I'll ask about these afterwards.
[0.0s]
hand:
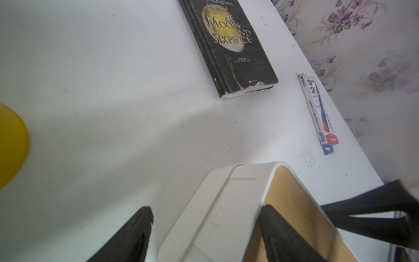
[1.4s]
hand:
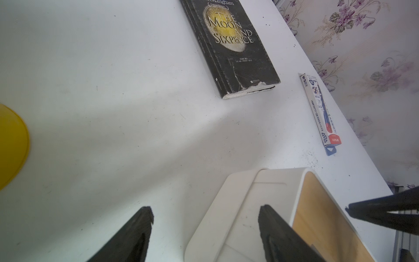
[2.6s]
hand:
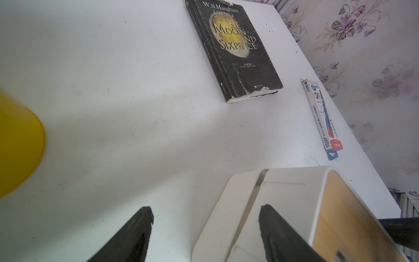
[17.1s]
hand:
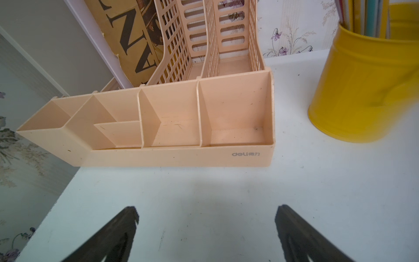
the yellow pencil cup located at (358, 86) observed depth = 0.148 m
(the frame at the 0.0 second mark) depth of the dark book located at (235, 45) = 0.290 m
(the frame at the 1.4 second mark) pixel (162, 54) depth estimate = 0.228 m
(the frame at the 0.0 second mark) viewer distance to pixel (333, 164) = 0.347 m
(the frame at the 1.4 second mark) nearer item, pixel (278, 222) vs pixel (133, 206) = pixel (278, 222)
